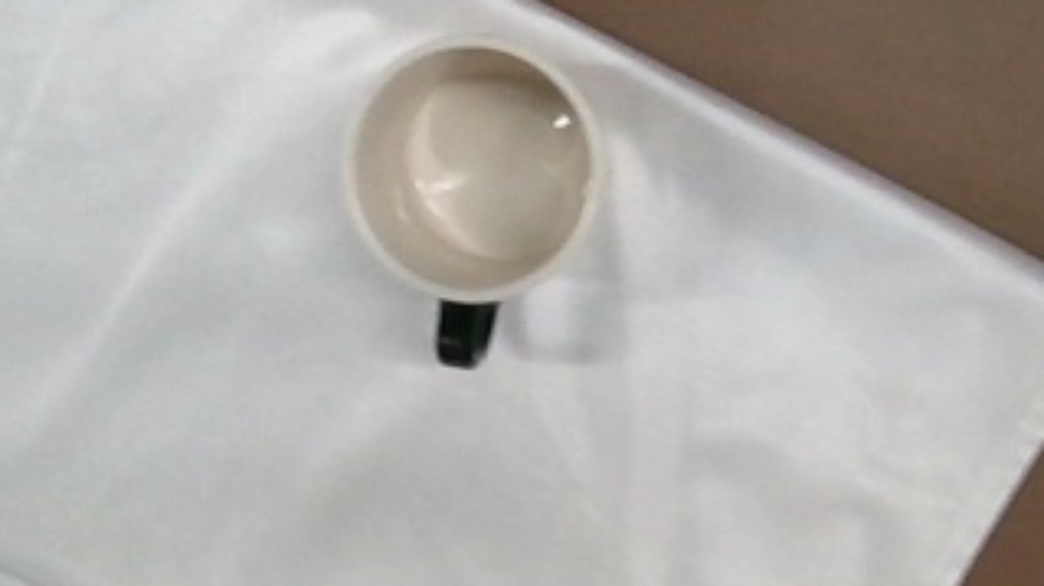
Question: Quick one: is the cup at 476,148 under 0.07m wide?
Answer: No

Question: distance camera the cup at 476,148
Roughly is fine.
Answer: Approximately 54cm

